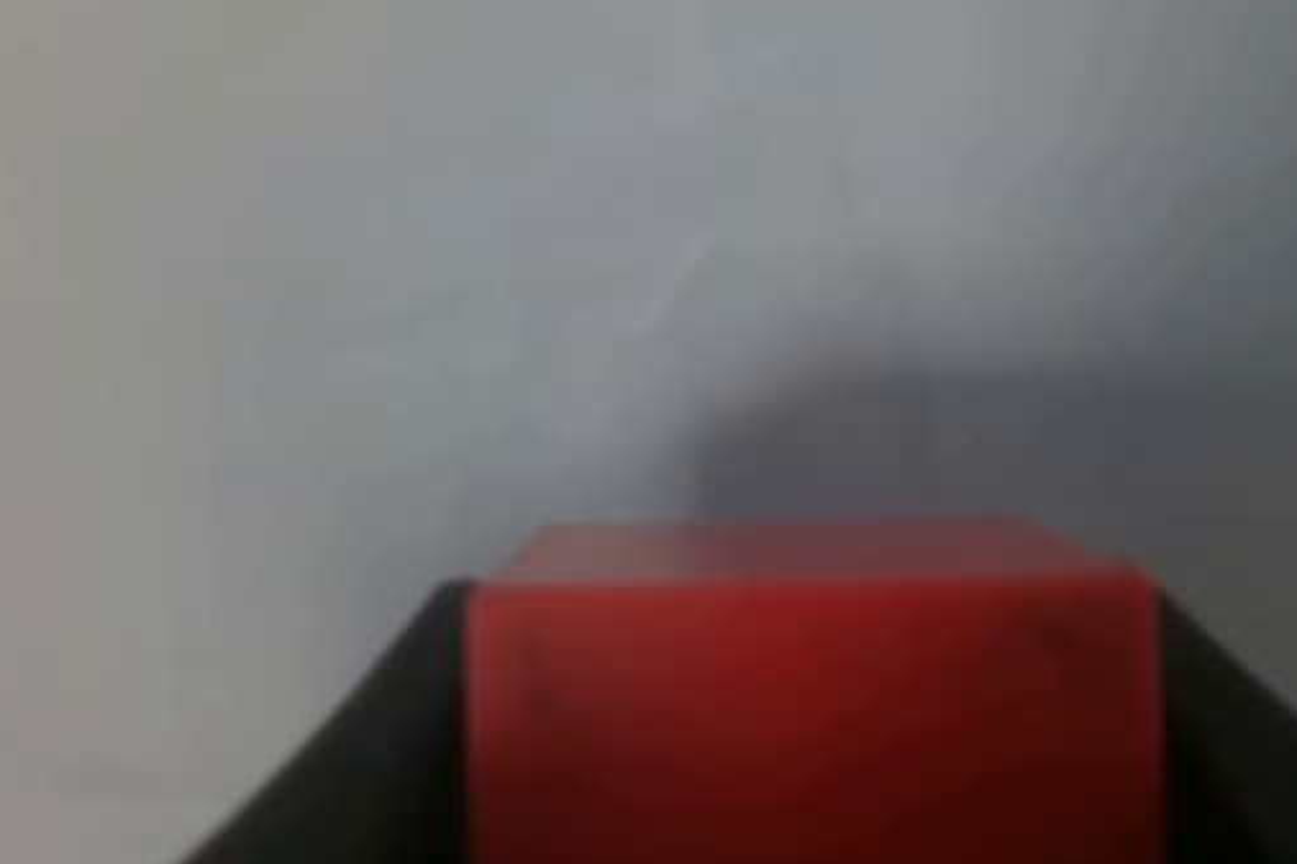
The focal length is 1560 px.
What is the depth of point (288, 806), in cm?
10.3
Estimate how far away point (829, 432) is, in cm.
16.7
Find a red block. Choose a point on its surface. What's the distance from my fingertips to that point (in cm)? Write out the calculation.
Where the fingertips would meet: at (752, 650), depth ≈ 12.0 cm
Red block: at (854, 696), depth ≈ 10.9 cm
Forward = object depth - fingertip depth = 10.9 - 12.0 = -1.1 cm
Right of the fingertips ≈ 0.7 cm
Down from the fingertips ≈ 0.0 cm
Straight-line distance = √(forward² + right² + down²) = √((-1.1)² + 0.7² + 0.0²) = 1.3 cm
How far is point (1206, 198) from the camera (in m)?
0.16
